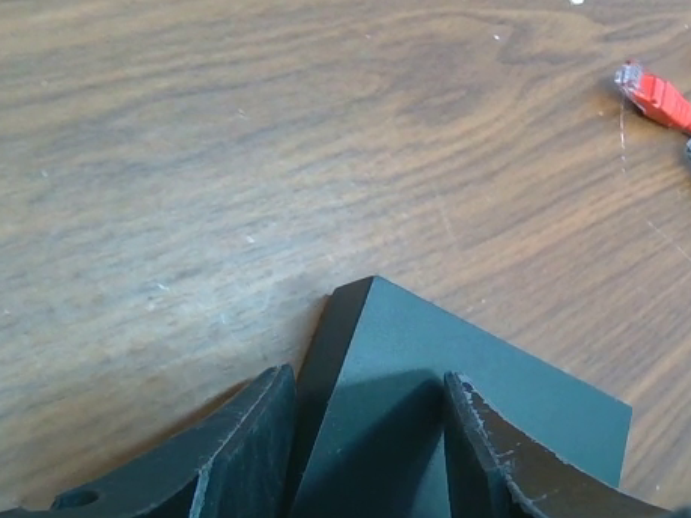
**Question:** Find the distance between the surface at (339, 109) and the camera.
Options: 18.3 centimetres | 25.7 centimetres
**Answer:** 18.3 centimetres

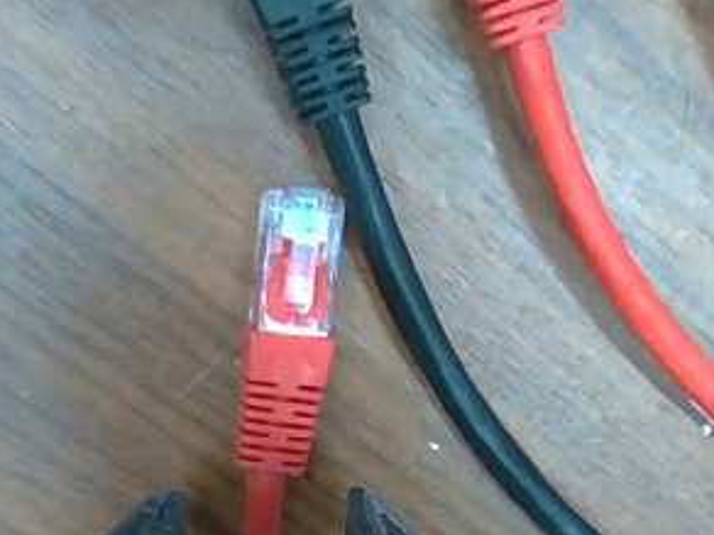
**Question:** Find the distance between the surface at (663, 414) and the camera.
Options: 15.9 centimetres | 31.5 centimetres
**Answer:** 15.9 centimetres

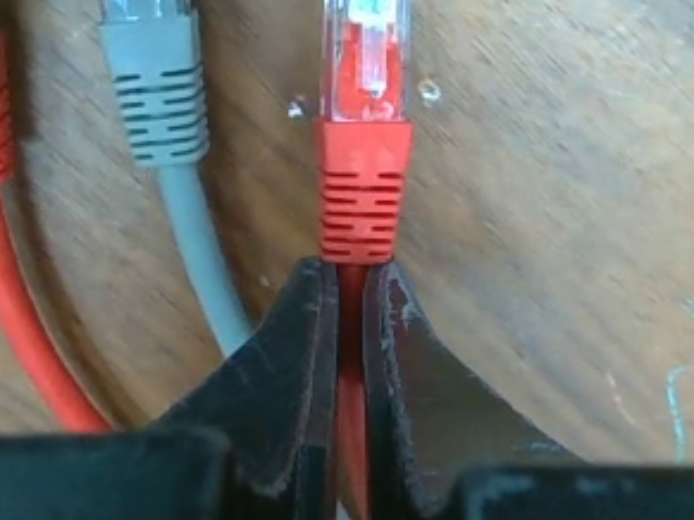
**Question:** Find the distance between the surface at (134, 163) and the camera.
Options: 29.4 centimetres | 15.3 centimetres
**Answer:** 15.3 centimetres

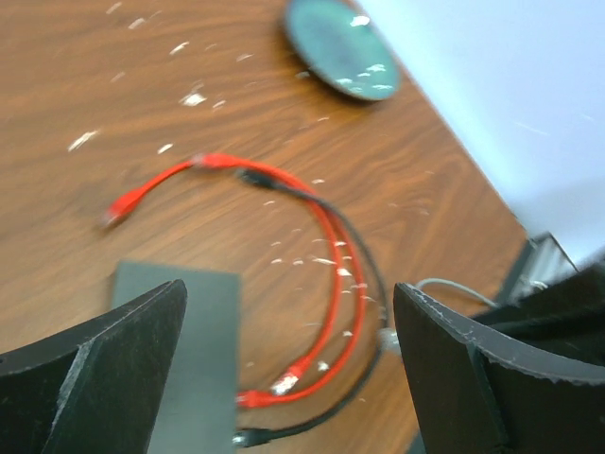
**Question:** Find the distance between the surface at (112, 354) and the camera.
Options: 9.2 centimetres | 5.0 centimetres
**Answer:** 9.2 centimetres

